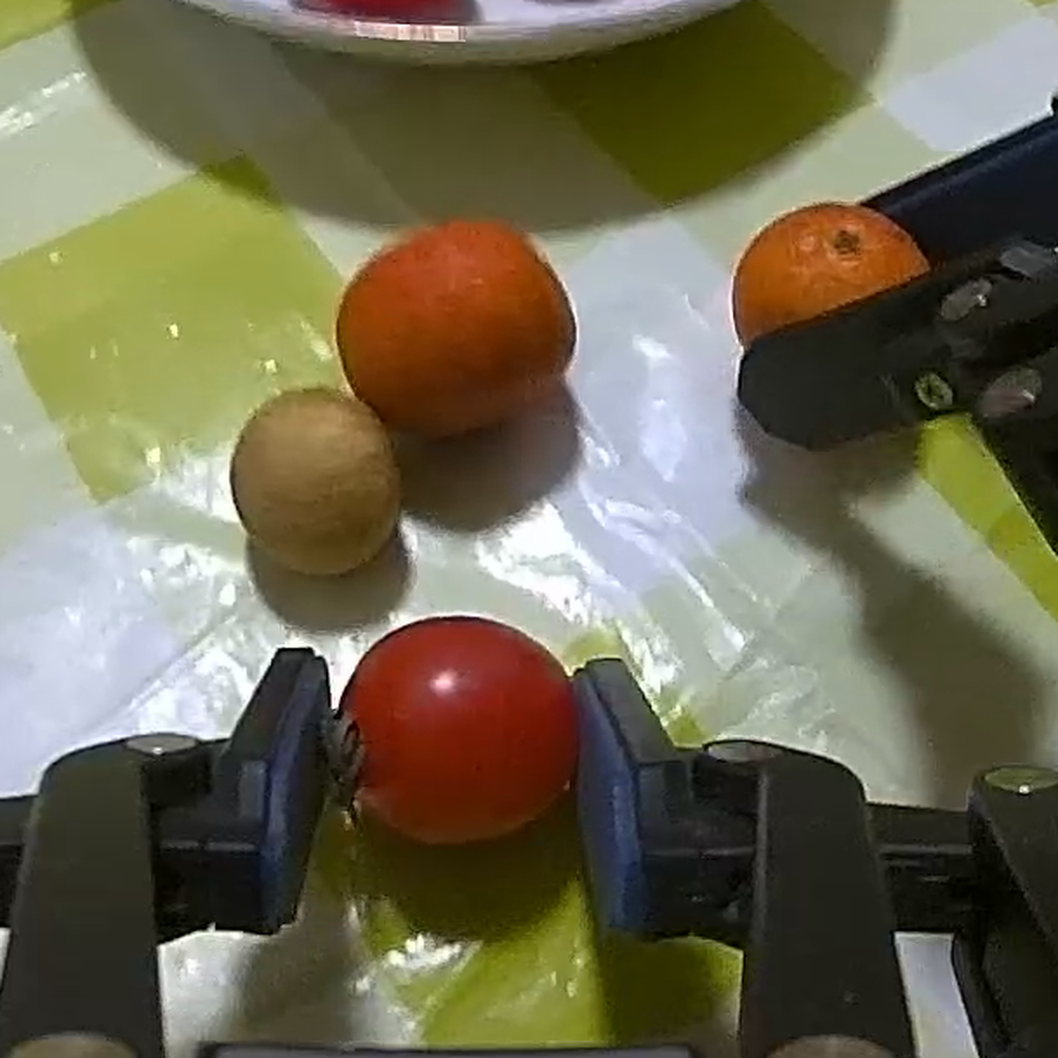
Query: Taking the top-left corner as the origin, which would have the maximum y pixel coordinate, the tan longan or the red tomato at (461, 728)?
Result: the red tomato
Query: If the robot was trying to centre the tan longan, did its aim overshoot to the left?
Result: no
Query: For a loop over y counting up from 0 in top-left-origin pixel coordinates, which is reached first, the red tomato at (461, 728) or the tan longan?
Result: the tan longan
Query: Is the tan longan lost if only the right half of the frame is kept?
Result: yes
